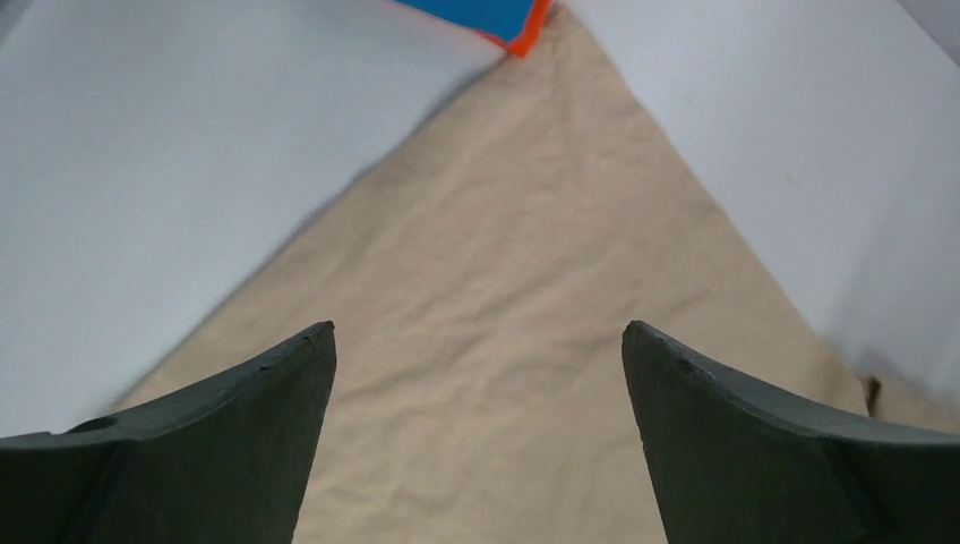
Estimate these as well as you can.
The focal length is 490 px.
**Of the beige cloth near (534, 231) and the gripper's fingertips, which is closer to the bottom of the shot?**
The gripper's fingertips are closer to the bottom edge than the beige cloth near (534, 231).

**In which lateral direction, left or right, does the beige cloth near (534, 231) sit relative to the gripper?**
Easy: right.

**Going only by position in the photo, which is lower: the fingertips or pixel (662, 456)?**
In the photo, pixel (662, 456) appears lower than the fingertips.

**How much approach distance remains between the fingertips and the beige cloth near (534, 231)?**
Close to 0.147m.

